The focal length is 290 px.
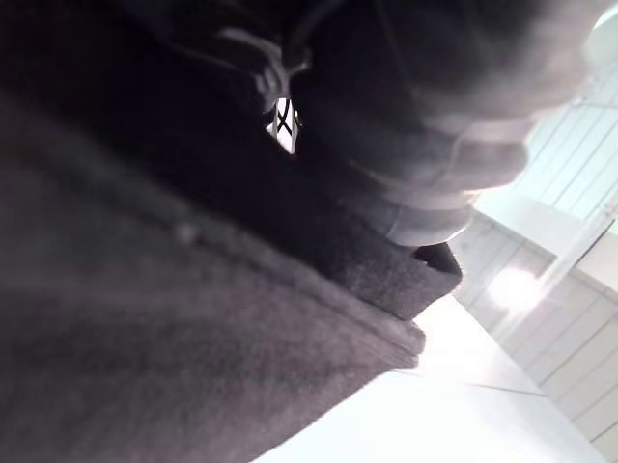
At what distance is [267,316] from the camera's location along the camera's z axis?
6.0 centimetres

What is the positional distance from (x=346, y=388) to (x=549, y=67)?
3.17 inches

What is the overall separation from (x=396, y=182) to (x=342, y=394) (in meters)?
0.060

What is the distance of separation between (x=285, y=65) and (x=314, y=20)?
1.2 cm

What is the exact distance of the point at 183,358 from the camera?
2.05 inches

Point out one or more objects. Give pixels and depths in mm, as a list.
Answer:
- dark cloth [174, 290]: 51 mm

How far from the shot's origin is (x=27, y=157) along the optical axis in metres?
0.033

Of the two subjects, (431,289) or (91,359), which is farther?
(431,289)

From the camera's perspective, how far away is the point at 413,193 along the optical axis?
6.2 centimetres

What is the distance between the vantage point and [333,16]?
0.154ft

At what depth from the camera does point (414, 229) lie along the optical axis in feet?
0.219

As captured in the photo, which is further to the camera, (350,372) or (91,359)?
(350,372)

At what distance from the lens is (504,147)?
5.7 cm

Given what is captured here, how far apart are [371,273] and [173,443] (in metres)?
0.048

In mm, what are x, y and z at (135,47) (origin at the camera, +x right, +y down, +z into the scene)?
(-32, -35, 52)

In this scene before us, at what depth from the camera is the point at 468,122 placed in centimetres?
5.3

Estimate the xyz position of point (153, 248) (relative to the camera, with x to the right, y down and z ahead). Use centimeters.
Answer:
(-2.6, 0.1, 4.7)
